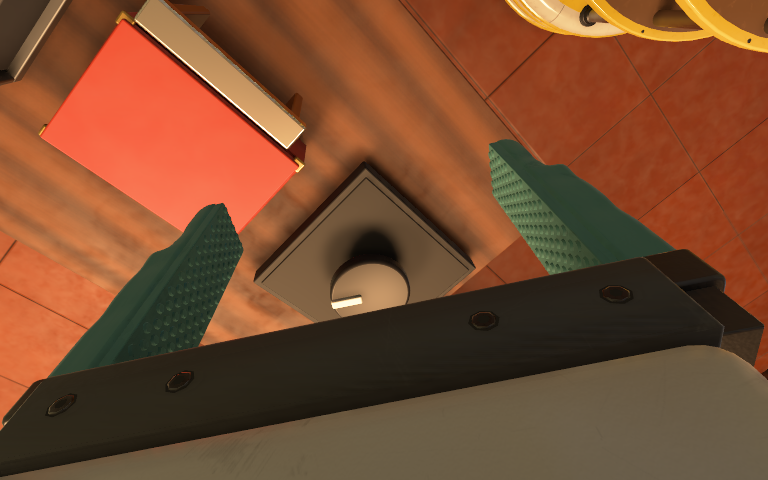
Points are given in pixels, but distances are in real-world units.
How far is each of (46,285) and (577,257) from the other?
169.6 cm

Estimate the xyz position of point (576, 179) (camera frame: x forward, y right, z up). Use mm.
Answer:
(129, 57, 18)

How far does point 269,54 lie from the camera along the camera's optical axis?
1.373ft

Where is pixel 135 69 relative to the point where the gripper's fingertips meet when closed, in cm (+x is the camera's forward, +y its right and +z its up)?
(16.5, -18.9, 11.9)

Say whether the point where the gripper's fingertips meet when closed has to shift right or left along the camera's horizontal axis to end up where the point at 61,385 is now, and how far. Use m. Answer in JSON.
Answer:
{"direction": "left", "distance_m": 0.047}

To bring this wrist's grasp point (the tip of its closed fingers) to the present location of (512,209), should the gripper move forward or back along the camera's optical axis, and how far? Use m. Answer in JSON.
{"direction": "back", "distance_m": 0.027}

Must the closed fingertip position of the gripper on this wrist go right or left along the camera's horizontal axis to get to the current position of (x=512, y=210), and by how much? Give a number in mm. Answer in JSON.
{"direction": "right", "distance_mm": 57}

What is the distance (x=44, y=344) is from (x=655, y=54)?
2.14m

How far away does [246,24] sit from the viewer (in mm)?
404

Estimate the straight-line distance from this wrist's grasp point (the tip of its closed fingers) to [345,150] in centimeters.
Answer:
29.9

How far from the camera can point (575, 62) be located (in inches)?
49.01

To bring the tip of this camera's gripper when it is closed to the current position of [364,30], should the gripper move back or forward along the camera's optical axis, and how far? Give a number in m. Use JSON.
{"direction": "forward", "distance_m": 0.234}

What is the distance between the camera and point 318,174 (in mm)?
481

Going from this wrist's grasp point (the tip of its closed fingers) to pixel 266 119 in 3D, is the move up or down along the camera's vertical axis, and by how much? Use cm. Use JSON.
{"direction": "up", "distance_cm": 5.9}

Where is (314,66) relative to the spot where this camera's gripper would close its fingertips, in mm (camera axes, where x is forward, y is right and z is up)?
(244, -58, 153)

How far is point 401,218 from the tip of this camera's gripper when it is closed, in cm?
30.4

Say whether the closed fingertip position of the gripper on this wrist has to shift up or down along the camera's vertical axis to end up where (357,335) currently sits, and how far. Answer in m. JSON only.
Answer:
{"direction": "down", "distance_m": 0.033}

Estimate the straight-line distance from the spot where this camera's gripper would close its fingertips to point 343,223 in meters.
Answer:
0.30

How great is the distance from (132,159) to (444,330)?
15.58 inches

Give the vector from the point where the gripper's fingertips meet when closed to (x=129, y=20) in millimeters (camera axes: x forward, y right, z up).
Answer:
(152, -187, 152)
